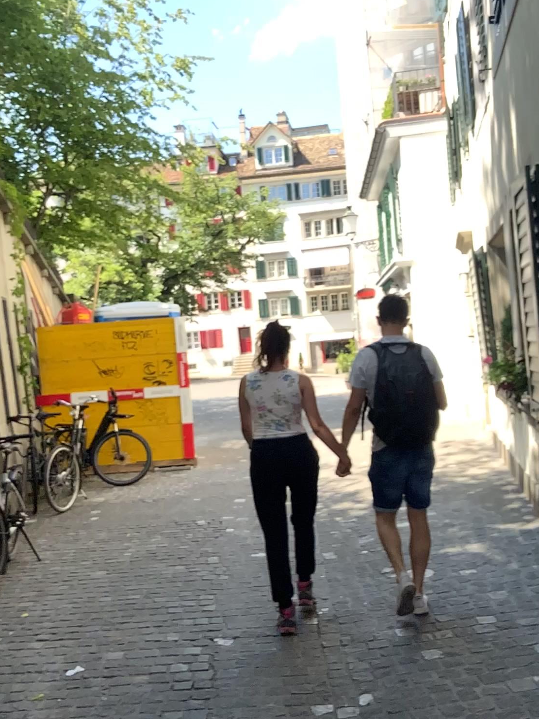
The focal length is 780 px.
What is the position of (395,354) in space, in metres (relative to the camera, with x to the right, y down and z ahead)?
(0.66, -0.03, 4.09)

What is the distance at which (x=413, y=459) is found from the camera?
4.16m

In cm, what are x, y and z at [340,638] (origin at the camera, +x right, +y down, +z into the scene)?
(37, 145, 405)

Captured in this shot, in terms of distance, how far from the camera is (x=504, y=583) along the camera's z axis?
451 cm

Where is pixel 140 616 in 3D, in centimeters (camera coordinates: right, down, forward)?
(-75, 149, 458)

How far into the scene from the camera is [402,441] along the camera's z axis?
4105mm

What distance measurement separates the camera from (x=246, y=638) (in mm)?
4142

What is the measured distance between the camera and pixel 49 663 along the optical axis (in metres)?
3.95

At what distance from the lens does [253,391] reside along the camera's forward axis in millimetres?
4384

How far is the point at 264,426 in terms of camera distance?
14.2 feet

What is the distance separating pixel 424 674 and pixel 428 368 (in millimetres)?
1495

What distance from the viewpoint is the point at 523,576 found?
460 centimetres

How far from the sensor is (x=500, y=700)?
3138 millimetres
